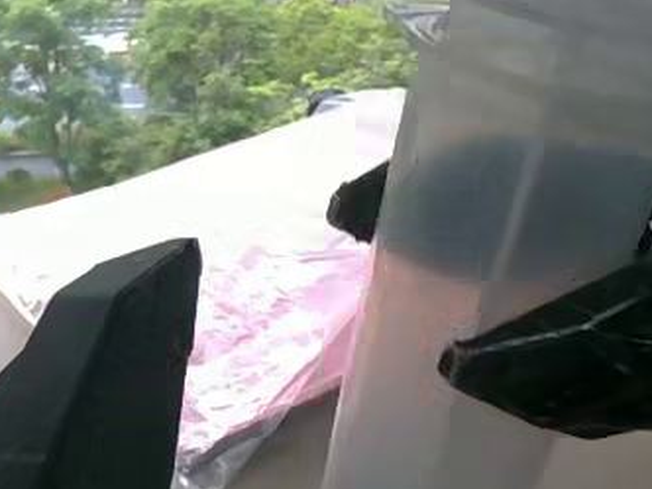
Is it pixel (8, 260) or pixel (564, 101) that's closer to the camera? pixel (564, 101)
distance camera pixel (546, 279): about 12.0 cm
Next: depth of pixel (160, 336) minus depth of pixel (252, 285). about -38.6 cm
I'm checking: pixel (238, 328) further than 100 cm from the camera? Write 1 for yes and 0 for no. 0
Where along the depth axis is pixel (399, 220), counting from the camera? about 13.1 cm
